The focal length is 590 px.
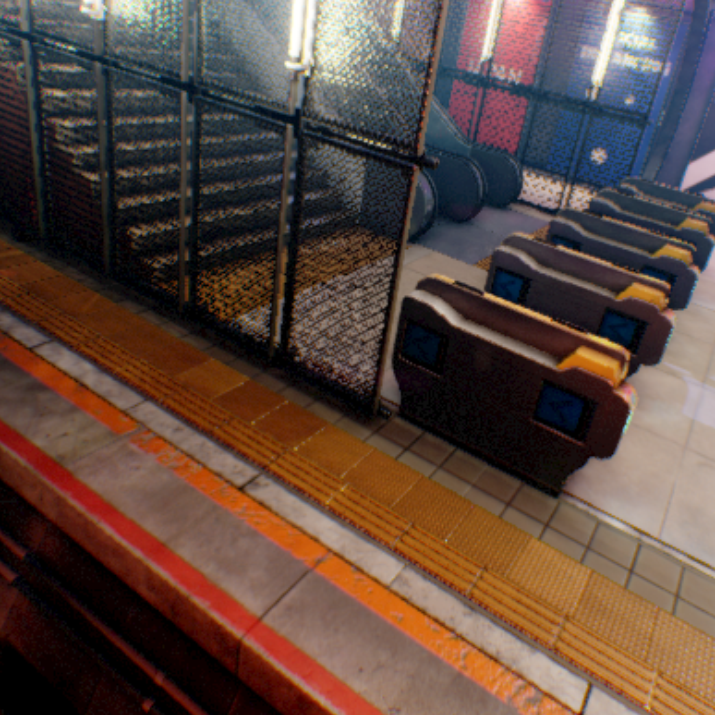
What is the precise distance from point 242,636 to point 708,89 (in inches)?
607

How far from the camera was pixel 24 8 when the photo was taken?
21.6 ft

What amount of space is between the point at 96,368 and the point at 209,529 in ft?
7.50

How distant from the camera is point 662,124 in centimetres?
1262

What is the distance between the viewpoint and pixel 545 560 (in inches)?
177

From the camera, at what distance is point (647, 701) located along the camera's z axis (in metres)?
3.67

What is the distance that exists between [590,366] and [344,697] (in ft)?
8.93

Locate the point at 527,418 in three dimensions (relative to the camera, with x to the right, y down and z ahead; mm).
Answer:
(1464, 499, 4950)

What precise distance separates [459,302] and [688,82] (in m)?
11.1

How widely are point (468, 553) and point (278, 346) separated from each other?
315 centimetres

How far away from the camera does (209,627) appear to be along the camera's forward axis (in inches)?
160

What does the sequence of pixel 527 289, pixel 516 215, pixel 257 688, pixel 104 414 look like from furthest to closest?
1. pixel 516 215
2. pixel 527 289
3. pixel 104 414
4. pixel 257 688

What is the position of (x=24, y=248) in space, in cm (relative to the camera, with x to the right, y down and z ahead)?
(-407, -143, 796)

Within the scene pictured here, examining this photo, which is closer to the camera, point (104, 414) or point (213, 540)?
point (213, 540)

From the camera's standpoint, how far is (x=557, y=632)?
4010 millimetres

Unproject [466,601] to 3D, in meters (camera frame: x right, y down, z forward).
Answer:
(0.77, 1.62, 4.17)

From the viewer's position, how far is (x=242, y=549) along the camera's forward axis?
4.41 m

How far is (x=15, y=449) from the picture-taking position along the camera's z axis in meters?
5.02

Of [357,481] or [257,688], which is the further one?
[357,481]

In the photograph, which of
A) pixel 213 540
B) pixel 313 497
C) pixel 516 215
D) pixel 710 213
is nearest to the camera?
pixel 213 540

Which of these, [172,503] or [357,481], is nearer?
[172,503]

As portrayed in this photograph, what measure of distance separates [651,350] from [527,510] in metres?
2.43

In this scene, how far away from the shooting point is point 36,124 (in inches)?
286
